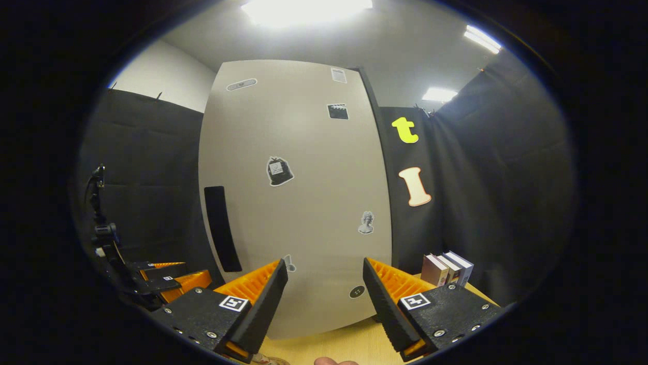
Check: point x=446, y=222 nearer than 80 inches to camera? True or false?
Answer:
True
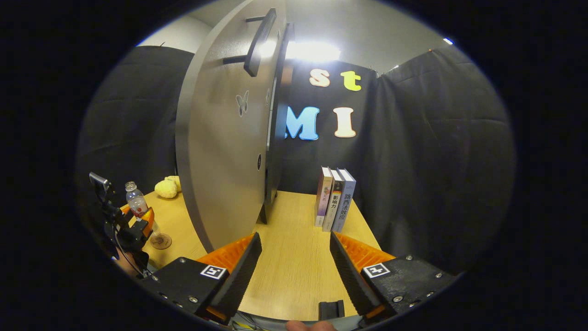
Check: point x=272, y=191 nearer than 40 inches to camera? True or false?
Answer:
True
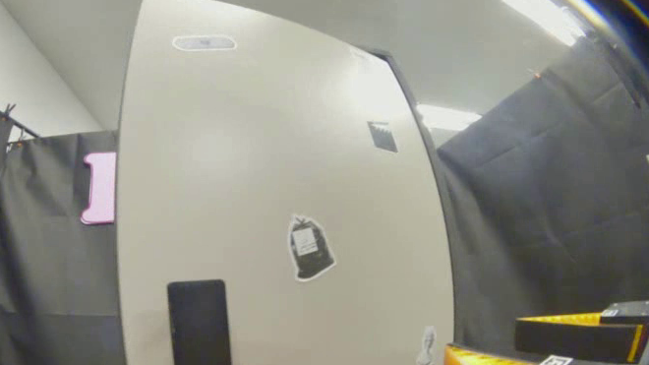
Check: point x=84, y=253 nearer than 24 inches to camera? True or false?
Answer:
False
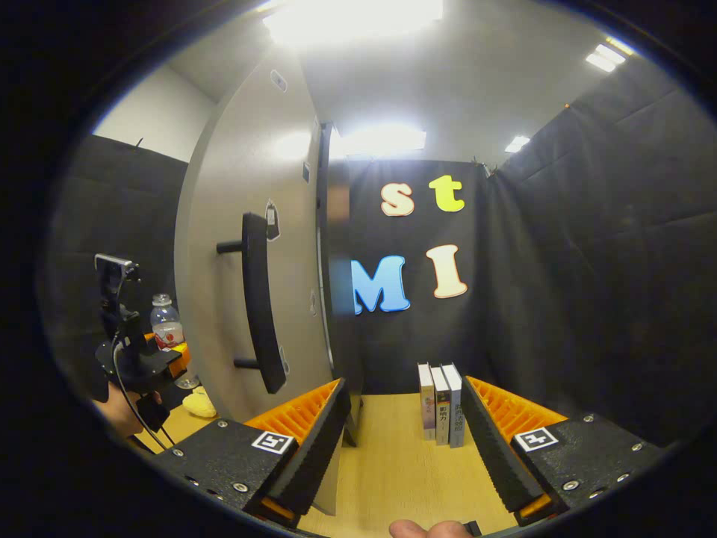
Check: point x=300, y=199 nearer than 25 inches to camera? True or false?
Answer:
True
